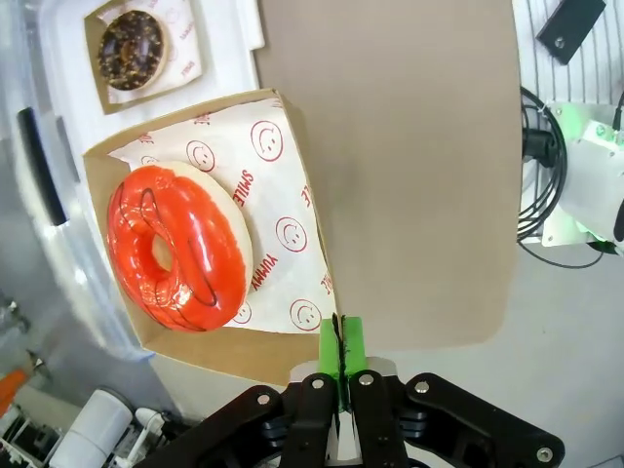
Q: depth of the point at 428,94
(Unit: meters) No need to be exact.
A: about 0.33 metres
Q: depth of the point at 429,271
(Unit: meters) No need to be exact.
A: about 0.41 metres
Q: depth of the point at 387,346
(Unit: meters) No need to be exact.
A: about 0.47 metres
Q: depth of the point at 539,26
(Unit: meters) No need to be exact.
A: about 0.38 metres
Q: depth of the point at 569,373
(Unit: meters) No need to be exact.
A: about 1.40 metres
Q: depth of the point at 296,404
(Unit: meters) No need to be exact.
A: about 0.10 metres
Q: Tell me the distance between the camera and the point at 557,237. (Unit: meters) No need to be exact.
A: about 0.48 metres
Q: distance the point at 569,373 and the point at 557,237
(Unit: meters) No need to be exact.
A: about 1.52 metres
